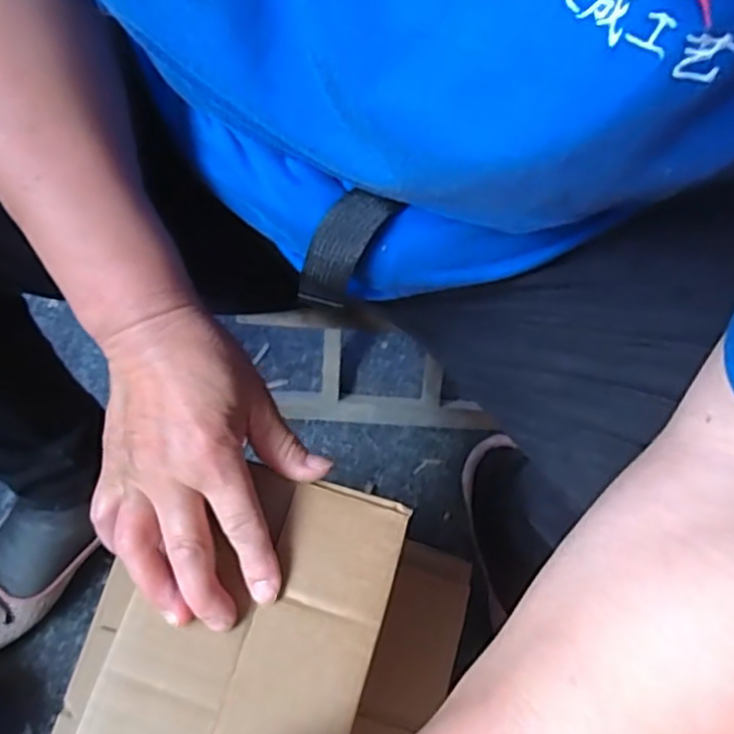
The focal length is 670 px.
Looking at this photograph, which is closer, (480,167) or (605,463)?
(480,167)

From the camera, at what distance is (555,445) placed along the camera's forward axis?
353 mm

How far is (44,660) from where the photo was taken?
0.555 meters

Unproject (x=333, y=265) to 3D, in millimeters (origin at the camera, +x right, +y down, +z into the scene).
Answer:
(-18, -47, 327)

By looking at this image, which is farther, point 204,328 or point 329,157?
point 204,328

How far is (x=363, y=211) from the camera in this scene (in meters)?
0.316

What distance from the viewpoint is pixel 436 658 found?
1.789 feet

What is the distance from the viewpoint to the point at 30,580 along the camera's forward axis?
52.8 centimetres

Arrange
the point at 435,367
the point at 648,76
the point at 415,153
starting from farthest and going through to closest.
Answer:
1. the point at 435,367
2. the point at 415,153
3. the point at 648,76

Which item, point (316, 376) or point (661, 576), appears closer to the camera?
point (661, 576)

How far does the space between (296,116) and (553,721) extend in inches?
8.68

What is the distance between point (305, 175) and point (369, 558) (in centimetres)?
19.4

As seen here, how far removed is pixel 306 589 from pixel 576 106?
248 millimetres

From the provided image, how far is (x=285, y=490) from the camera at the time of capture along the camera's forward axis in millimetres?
358

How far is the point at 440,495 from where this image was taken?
63.7cm

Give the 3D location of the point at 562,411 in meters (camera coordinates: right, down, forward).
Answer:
(0.095, 0.024, 0.339)

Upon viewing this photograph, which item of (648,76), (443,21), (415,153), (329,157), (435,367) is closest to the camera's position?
(648,76)

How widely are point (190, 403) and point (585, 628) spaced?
0.199m

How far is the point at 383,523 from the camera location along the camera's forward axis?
0.352 m

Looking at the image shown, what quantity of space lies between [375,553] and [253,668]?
85 mm

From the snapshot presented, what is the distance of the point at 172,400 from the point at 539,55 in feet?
0.690

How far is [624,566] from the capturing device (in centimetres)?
20.5

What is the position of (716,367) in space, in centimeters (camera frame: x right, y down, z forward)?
(11.5, 0.2, 23.4)
